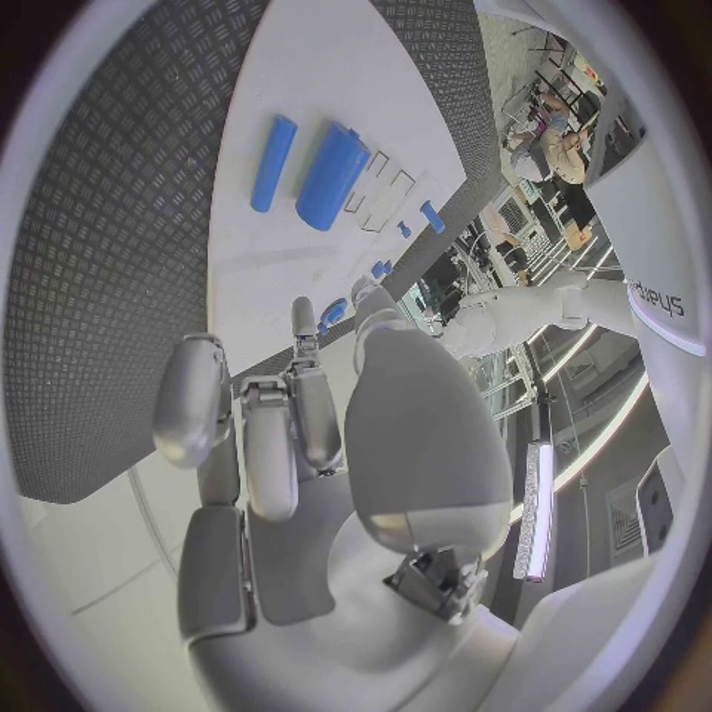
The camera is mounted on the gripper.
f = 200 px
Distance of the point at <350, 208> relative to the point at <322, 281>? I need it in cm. About 11.5 cm.
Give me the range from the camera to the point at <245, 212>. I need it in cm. About 11.9 cm.
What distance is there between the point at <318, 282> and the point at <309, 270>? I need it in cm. About 3.8 cm.
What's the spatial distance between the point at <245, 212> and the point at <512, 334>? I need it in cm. About 48.5 cm.
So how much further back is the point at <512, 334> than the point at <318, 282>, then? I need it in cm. About 7.5 cm.
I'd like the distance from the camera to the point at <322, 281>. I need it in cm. About 27.6 cm.
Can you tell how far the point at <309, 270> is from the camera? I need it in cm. About 23.2 cm.
